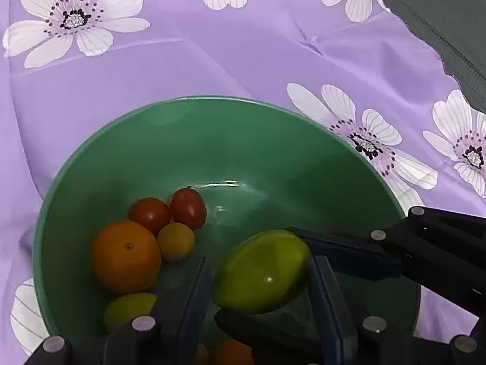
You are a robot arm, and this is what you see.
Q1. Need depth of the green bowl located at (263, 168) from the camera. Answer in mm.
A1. 239

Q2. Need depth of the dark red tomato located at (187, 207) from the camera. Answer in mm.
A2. 208

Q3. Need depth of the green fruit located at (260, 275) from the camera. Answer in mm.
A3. 113

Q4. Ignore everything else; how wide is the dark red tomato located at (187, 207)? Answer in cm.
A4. 2.8

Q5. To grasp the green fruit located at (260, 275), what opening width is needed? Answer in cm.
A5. 3.1

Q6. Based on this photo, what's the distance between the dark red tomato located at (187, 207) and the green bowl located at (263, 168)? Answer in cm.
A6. 6.7

